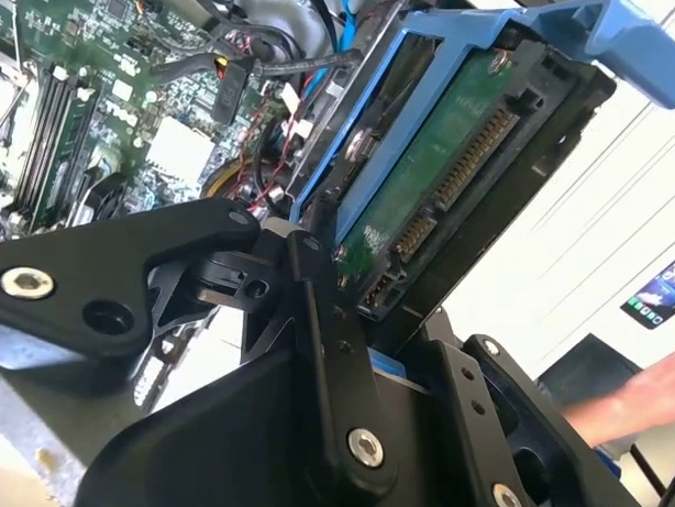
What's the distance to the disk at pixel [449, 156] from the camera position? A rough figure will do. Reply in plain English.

The camera's distance to the disk at pixel [449, 156] comes out to 10 cm.

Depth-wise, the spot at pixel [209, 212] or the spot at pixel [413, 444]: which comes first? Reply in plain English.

Out of the spot at pixel [209, 212] and the spot at pixel [413, 444], closest to the camera is the spot at pixel [413, 444].

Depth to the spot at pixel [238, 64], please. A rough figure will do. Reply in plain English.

The spot at pixel [238, 64] lies at roughly 16 cm from the camera.

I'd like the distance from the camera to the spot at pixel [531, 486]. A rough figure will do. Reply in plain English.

The depth at the spot at pixel [531, 486] is 10 cm.

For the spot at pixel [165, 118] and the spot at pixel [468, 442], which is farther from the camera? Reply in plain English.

Measured from the camera, the farther of the spot at pixel [165, 118] and the spot at pixel [468, 442] is the spot at pixel [165, 118].

